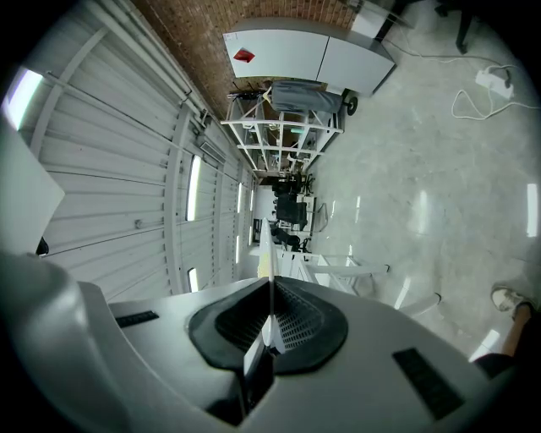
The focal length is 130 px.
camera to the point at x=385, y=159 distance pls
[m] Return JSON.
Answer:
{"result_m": 0.909}
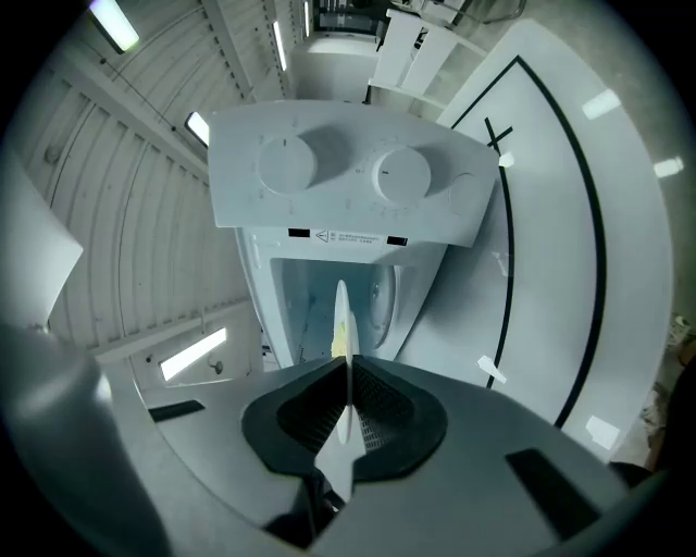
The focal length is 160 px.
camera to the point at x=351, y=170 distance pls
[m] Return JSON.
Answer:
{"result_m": 0.101}
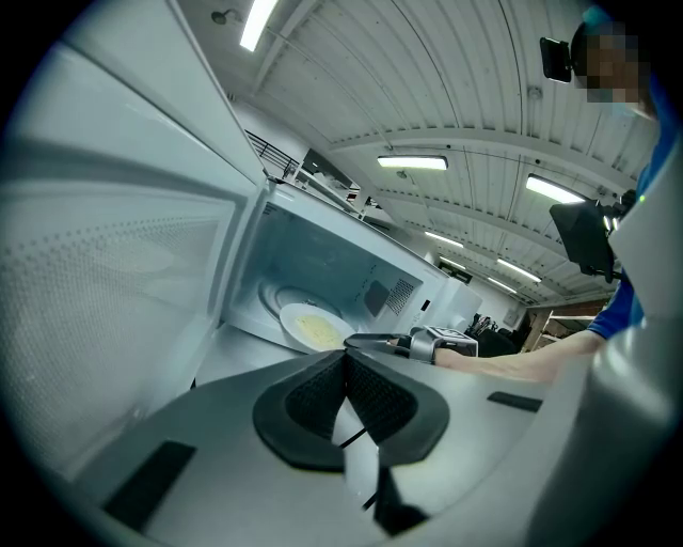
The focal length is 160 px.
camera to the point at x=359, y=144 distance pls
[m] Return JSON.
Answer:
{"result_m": 2.468}
